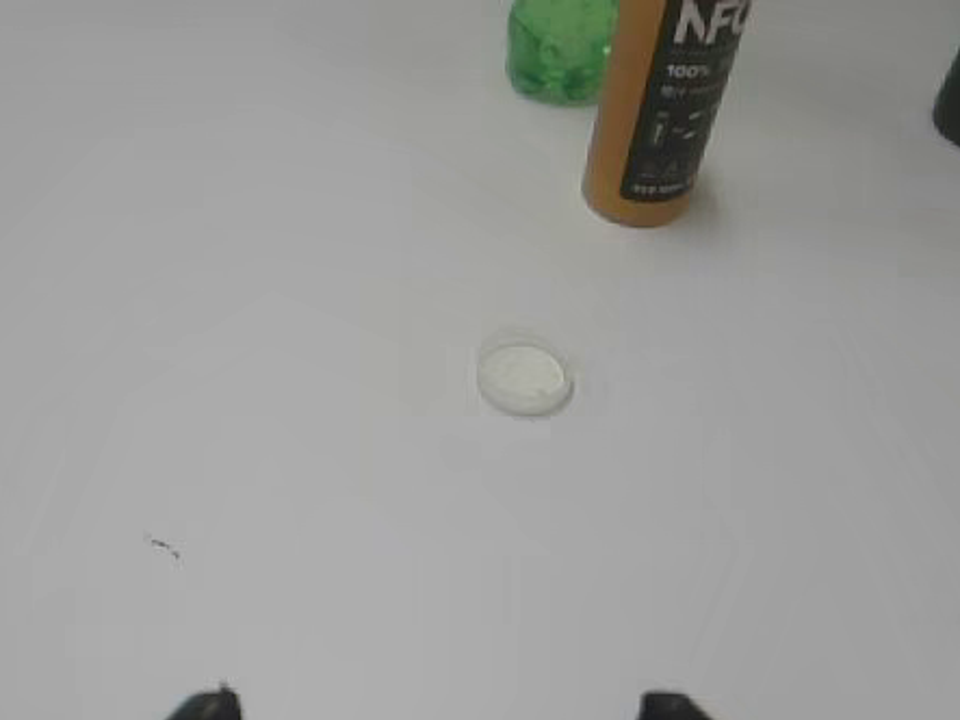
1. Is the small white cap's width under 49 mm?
Yes
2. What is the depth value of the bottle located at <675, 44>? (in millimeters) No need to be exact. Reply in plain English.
From the viewpoint of this photo, the bottle located at <675, 44> is 420 mm away.
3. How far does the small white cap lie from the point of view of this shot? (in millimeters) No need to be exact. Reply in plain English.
The camera depth at the small white cap is 439 mm.
